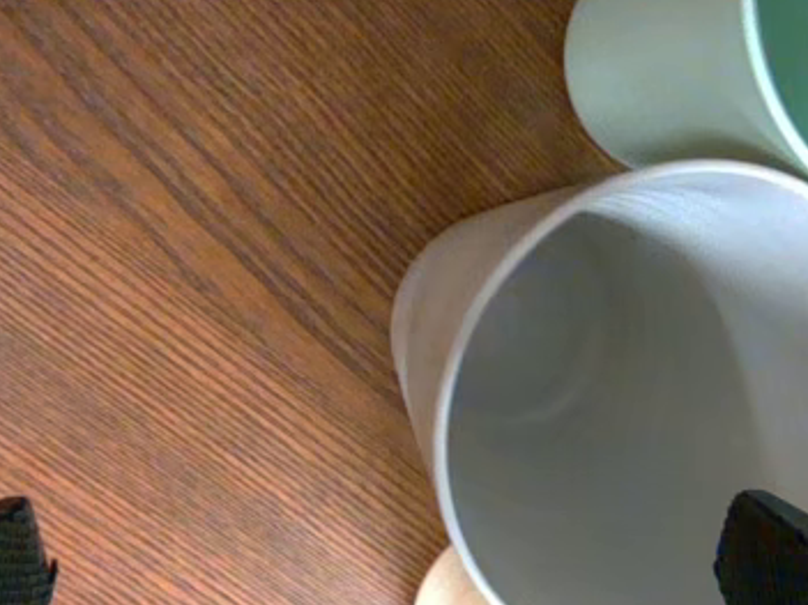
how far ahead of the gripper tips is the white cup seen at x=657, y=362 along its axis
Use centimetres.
7.4 cm
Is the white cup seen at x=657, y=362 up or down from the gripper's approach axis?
down
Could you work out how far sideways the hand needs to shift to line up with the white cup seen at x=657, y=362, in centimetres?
6.1 cm right
